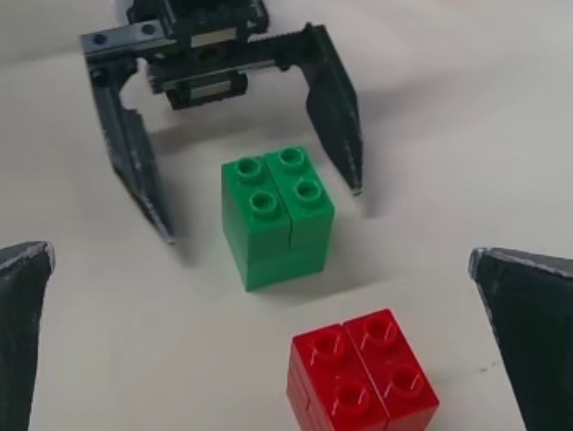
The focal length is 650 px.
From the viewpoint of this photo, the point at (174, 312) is 22.8 centimeters away.
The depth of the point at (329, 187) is 26.8 centimeters.
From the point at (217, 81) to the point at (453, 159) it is 10.3 centimeters.
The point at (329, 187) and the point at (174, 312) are 8.3 centimeters apart.
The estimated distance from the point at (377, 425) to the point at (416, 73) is 18.4 centimeters.
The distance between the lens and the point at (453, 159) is 27.8 centimeters.
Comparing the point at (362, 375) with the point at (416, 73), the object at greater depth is the point at (416, 73).
